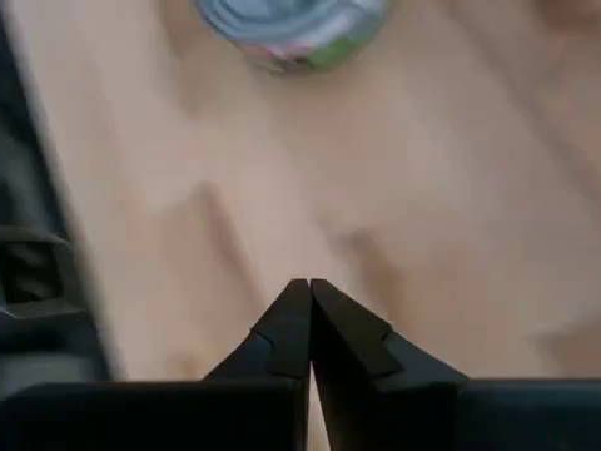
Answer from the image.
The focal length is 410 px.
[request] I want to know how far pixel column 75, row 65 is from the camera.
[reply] Approximately 245 mm
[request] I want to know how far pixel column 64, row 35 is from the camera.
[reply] Approximately 251 mm
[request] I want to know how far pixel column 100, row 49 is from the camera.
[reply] Approximately 237 mm
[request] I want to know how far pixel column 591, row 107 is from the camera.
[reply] Approximately 144 mm
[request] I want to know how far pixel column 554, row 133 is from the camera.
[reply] Approximately 148 mm
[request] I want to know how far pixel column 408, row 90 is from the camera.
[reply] Approximately 167 mm
